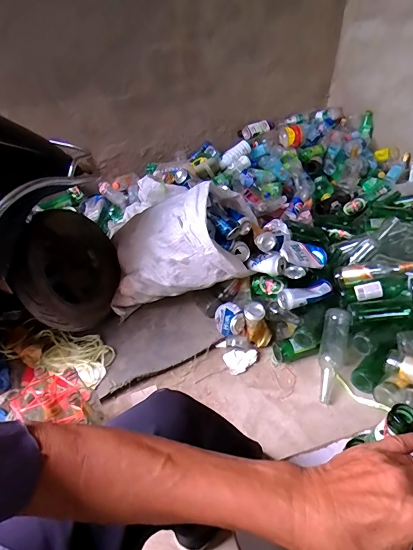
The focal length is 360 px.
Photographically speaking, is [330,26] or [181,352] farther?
[330,26]

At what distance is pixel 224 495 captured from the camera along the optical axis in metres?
0.28

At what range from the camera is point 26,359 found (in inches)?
41.44

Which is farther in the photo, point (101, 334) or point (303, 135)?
point (303, 135)

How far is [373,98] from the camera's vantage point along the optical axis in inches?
69.74

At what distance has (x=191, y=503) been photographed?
0.931 feet

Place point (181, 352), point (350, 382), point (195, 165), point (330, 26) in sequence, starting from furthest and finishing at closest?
point (330, 26) → point (195, 165) → point (181, 352) → point (350, 382)

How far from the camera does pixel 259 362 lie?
106.5 centimetres

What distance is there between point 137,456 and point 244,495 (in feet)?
0.30

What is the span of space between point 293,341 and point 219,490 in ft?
2.60

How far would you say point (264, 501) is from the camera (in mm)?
277

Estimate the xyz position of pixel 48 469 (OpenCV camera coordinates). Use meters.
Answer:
(-0.126, 0.156, 0.288)

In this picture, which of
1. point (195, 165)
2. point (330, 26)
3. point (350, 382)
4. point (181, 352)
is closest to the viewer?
point (350, 382)

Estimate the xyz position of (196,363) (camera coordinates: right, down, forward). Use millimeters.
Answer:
(-29, 263, 1075)

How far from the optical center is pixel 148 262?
1071 mm

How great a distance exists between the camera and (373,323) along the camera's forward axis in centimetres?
100.9

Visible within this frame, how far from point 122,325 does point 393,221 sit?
91.6 centimetres

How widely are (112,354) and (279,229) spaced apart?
2.122 ft

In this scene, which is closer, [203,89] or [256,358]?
[256,358]

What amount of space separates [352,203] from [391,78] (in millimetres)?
643

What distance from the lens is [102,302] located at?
115.3cm

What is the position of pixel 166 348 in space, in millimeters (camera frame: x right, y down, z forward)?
(-121, 221, 1082)

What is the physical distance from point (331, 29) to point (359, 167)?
0.70 meters
